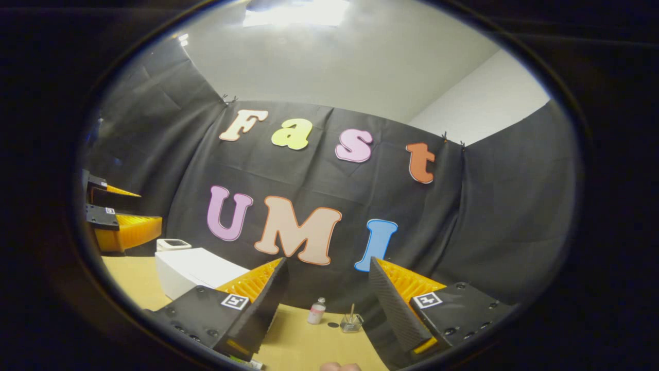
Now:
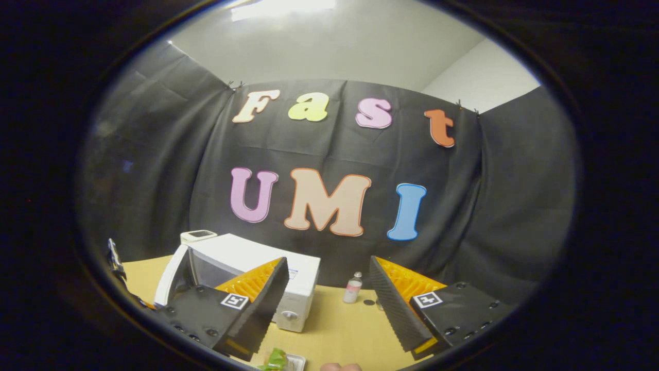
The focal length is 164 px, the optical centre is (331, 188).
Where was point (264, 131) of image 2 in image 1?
[247, 153]
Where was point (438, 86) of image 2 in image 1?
[424, 118]
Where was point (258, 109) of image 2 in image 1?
[245, 129]
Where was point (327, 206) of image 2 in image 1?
[297, 235]
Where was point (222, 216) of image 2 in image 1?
[197, 230]
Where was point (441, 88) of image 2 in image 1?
[428, 120]
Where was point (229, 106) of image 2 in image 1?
[219, 121]
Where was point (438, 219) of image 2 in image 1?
[407, 254]
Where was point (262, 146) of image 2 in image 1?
[242, 168]
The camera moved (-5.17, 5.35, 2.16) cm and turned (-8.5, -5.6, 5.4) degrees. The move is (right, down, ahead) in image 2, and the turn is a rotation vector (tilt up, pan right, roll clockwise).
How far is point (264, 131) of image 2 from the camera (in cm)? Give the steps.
Match in image 1: (247, 153)
Lens distortion: too large to triangulate
Depth by eye ≈ 78.6 cm
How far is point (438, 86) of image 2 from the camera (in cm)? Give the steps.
Match in image 1: (424, 118)
Lens distortion: too large to triangulate
Depth by eye ≈ 125.1 cm
